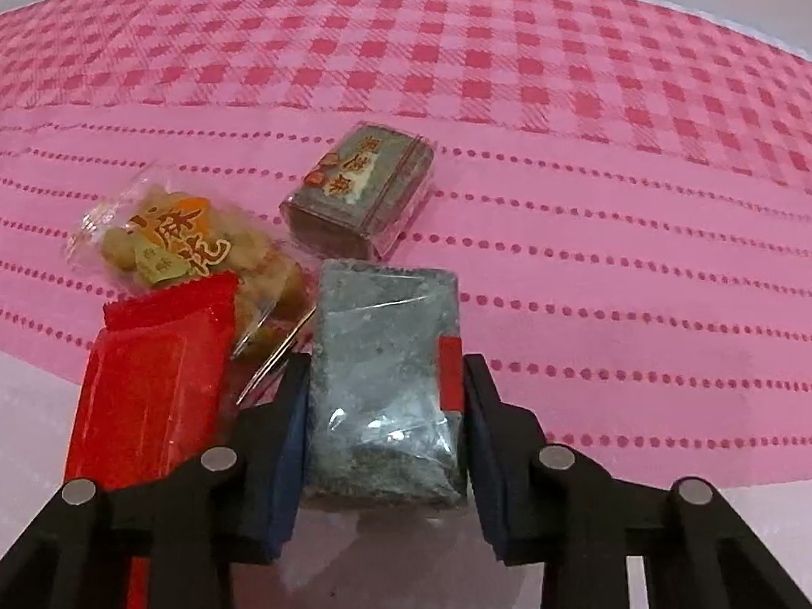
Toward the red packet at [148, 406]: must the grey packet at [385, 441] shift left or right in the frame?
Options: left | right
left

Is the width of the grey packet at [385, 441] over 1cm?
Options: Yes | No
Yes

